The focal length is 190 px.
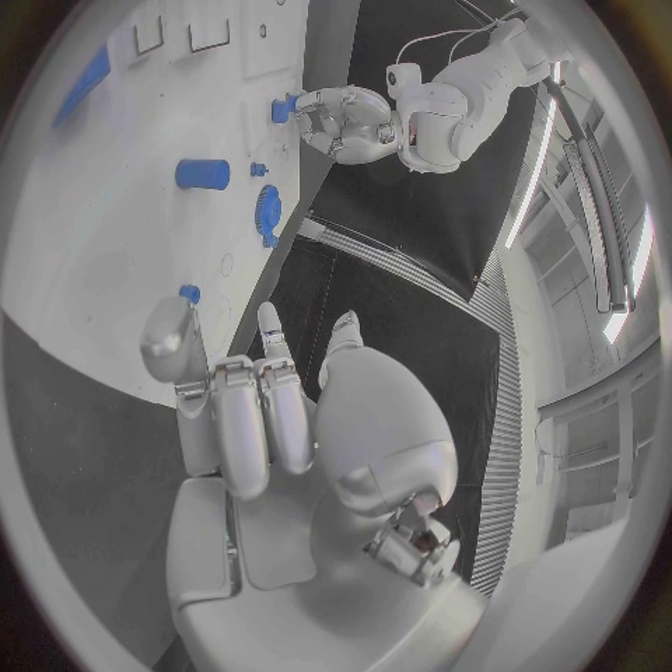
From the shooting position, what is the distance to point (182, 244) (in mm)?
120

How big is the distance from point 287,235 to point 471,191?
44.12 inches

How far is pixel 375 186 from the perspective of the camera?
0.940 metres

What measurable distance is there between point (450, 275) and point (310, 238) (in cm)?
90.7

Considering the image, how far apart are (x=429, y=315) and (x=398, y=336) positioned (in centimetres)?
24.3

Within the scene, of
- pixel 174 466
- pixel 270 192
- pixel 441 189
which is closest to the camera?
pixel 174 466

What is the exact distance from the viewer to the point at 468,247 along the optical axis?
0.951m

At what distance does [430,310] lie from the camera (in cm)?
101.1

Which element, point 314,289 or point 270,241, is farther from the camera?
point 314,289

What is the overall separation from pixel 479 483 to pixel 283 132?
4.539 ft

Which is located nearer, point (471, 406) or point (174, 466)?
point (174, 466)

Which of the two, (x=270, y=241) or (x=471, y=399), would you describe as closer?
(x=270, y=241)

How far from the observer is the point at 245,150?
158 mm

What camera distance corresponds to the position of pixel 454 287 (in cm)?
108.0

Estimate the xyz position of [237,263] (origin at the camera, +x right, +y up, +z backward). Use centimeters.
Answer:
(-12.3, 7.6, -22.8)

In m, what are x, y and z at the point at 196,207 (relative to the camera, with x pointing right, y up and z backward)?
(-0.112, 0.086, -0.123)

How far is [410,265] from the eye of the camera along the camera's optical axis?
108.7 centimetres

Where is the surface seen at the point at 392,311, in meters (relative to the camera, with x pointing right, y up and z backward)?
(0.342, 0.103, -0.990)

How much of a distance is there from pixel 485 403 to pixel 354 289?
95.3cm

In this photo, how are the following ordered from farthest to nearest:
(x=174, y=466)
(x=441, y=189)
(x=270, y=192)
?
(x=441, y=189) > (x=270, y=192) > (x=174, y=466)

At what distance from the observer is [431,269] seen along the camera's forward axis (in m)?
1.069

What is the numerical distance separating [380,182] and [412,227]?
282 mm

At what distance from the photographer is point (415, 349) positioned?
935 mm
